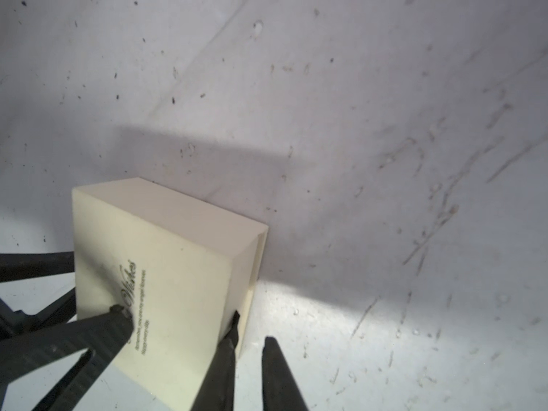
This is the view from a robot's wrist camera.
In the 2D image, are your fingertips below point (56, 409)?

no

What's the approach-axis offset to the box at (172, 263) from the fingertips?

about 0.4 in

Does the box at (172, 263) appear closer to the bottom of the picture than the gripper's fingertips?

no

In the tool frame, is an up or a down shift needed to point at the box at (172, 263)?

up

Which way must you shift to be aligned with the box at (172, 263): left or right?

left

